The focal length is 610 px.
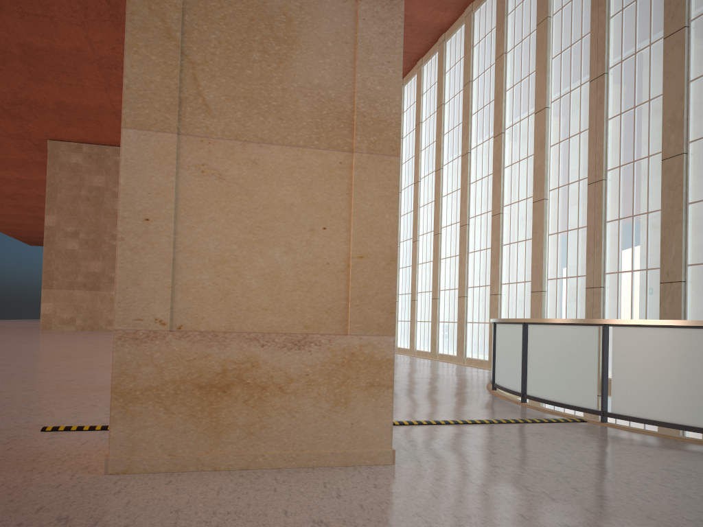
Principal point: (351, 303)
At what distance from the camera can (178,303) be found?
6.36 meters

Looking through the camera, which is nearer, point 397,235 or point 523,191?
point 397,235

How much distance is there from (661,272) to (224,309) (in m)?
14.7

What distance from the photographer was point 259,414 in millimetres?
6525

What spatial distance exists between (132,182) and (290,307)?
81.9 inches

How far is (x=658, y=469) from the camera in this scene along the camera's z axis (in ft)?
23.0

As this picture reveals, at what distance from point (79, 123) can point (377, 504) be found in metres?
53.0

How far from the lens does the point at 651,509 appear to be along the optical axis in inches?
214

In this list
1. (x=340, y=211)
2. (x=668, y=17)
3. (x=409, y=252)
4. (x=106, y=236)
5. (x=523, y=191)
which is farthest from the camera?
(x=106, y=236)

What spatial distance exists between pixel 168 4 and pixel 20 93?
1775 inches

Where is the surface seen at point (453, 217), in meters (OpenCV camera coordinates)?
(5.24, -4.39, 31.20)

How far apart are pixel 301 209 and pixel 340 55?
6.02ft

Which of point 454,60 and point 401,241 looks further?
point 401,241

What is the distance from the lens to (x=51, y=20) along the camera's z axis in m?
32.8

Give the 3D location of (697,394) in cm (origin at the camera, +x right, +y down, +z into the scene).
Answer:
(506, 134, 890)

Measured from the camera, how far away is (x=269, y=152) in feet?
21.8

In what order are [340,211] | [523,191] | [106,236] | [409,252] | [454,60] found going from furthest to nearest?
1. [106,236]
2. [409,252]
3. [454,60]
4. [523,191]
5. [340,211]

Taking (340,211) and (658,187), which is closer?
(340,211)

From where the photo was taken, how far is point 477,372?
20620 mm

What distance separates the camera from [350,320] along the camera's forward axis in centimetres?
681

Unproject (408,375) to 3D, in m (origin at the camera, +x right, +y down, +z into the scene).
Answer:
(1.75, 2.21, 18.51)

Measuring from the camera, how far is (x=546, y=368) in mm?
11721

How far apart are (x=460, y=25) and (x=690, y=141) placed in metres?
17.9
